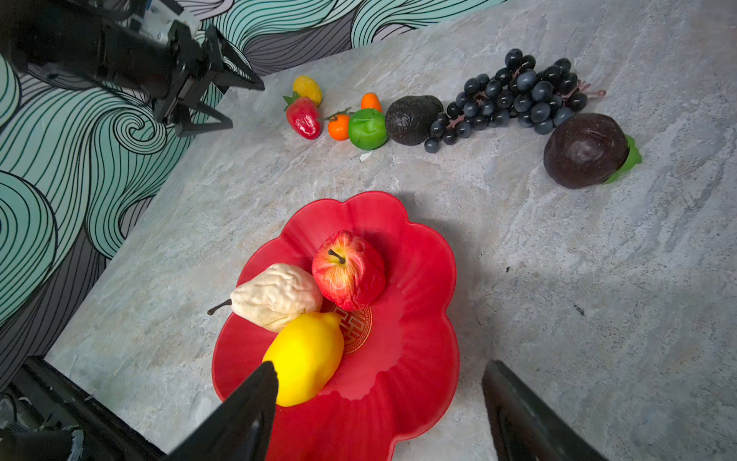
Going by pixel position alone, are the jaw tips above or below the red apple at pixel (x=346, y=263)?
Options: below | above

below

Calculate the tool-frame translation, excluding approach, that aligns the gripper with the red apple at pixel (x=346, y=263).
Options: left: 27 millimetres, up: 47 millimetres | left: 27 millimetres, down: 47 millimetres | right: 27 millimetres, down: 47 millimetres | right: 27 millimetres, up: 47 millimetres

left: 27 millimetres, down: 47 millimetres

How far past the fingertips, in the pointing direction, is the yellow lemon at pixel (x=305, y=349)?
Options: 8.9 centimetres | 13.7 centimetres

8.9 centimetres

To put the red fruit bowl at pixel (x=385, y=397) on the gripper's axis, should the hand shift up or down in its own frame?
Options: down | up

down

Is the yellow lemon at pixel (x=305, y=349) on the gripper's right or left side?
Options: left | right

left

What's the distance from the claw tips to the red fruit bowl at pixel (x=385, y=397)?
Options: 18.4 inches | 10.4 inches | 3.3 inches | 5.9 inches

5.9 inches

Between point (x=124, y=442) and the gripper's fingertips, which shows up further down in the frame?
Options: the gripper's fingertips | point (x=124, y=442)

point (x=124, y=442)

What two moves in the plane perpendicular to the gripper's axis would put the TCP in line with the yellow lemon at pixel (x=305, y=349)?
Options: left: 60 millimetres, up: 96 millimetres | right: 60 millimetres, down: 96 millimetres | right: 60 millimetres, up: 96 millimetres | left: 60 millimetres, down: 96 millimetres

left: 60 millimetres, down: 96 millimetres

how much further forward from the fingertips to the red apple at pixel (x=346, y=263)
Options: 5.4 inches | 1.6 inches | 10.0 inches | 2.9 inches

5.4 inches

